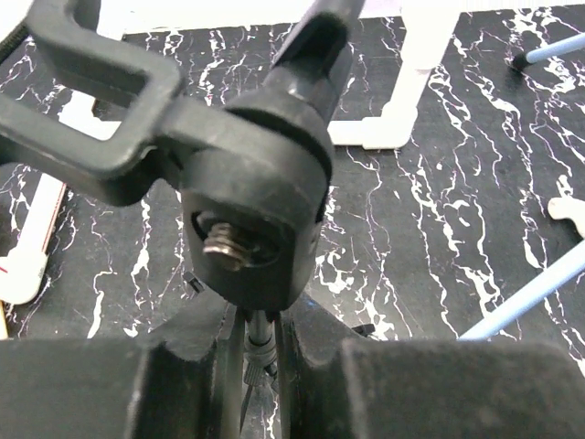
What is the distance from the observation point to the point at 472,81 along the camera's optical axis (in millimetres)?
490

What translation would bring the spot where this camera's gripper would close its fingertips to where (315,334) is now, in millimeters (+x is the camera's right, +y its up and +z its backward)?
(17, -5, 67)

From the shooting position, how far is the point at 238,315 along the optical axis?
9.8 centimetres

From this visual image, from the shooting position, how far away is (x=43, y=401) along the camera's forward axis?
1.14 inches

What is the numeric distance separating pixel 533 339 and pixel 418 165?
0.640 feet

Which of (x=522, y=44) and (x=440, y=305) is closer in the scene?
(x=440, y=305)

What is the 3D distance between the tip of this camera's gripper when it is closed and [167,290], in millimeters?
247

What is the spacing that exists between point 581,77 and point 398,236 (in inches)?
12.60

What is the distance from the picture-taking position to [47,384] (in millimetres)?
30

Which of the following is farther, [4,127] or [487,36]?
[487,36]

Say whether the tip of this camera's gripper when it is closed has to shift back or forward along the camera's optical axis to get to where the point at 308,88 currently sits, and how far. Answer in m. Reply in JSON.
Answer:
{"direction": "back", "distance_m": 0.084}

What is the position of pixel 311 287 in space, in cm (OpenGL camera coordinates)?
(1.7, -6.3, -36.7)

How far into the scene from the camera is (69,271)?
1.237ft

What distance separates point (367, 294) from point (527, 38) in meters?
0.413

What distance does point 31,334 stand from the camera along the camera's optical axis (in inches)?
13.66

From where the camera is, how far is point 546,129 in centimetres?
45.2

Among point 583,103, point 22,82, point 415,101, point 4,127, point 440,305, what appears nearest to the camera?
point 4,127

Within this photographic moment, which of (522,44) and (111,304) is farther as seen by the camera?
(522,44)

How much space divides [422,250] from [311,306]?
0.308 meters

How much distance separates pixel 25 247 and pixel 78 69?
14.46 inches

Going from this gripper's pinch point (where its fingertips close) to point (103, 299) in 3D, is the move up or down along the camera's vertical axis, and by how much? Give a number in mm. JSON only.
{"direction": "down", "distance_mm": 57}

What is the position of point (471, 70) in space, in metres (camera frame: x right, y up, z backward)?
(0.219, 0.182, -0.499)

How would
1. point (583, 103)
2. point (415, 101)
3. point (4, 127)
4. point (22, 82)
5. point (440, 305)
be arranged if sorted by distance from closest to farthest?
1. point (4, 127)
2. point (440, 305)
3. point (415, 101)
4. point (583, 103)
5. point (22, 82)

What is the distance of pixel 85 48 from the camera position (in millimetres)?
65

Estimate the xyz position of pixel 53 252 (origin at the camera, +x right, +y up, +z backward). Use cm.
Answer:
(-24.5, -3.4, -38.7)

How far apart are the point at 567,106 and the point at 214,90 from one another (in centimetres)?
41.3

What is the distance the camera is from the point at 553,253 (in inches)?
14.97
